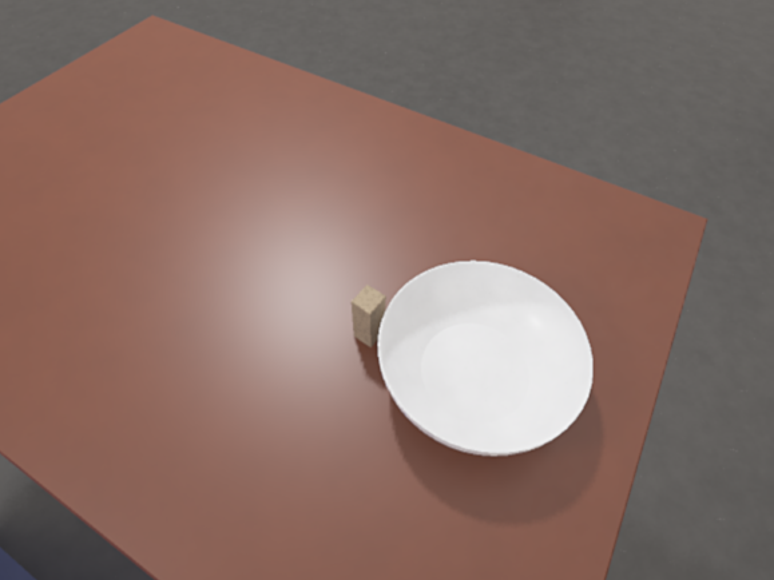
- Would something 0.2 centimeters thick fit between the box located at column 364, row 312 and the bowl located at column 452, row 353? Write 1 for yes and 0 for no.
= 1
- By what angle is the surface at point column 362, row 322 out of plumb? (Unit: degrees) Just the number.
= 0
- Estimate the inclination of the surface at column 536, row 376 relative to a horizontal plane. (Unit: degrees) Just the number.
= 30
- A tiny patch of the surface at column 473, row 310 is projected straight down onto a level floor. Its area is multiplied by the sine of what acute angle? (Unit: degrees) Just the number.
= 58
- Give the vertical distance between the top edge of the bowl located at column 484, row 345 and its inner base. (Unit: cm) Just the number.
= 5.5
